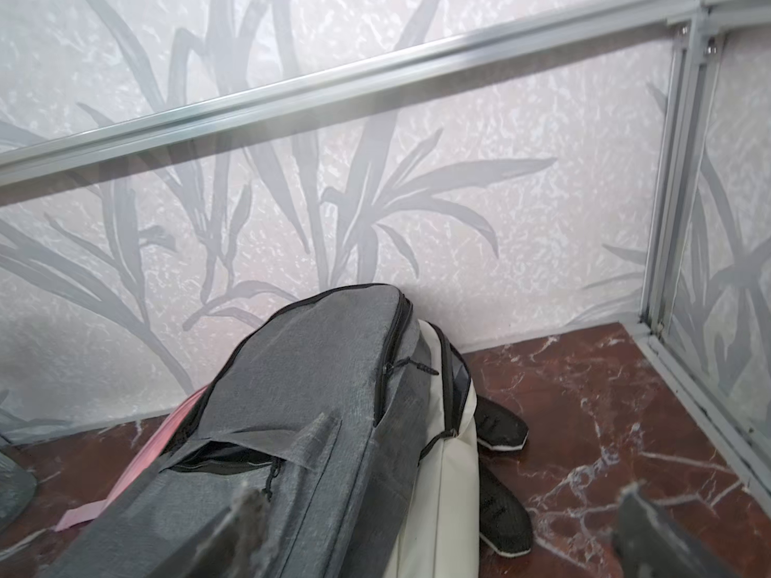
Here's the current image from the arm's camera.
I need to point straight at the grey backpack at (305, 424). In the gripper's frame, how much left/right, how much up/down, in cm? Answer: left 12.4, down 15.0
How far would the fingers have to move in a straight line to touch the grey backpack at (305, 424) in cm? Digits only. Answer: 26.6
